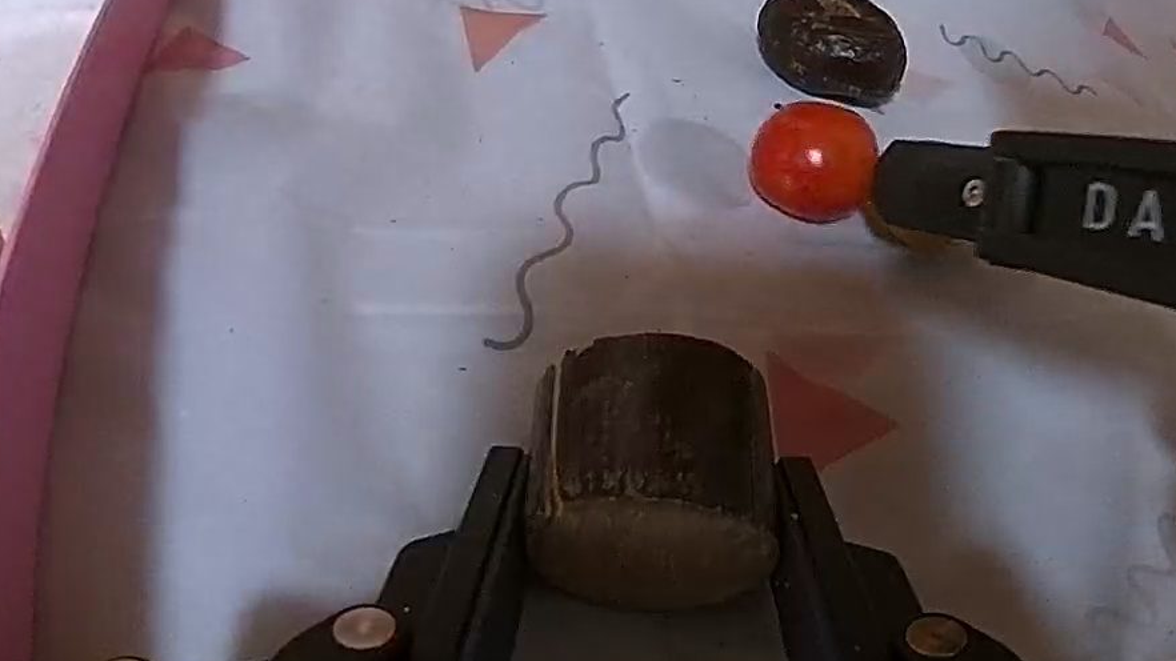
Edge to edge, the red tomato at (811, 157) spans 27 millimetres.
Of the red tomato at (811, 157) and the dark round fruit at (834, 43), the shallower in depth is the red tomato.
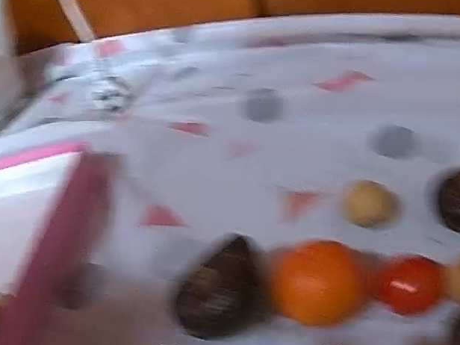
Edge to edge, the tan ball at (369, 204) spans 29 millimetres.
Of the large dark fruit at (215, 302) and the tan ball at (369, 204), the shallower in depth is the large dark fruit.
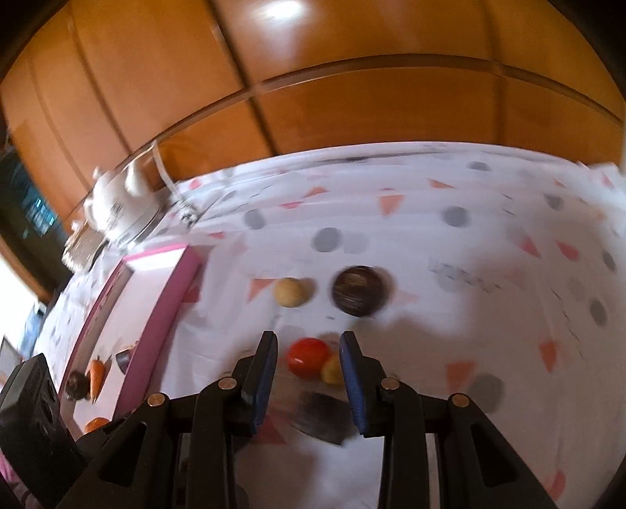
Edge to edge, the red fruit at (307, 354) spans 26 millimetres.
Of the red fruit at (307, 354) and the white kettle at (122, 205), the shallower in depth is the red fruit.
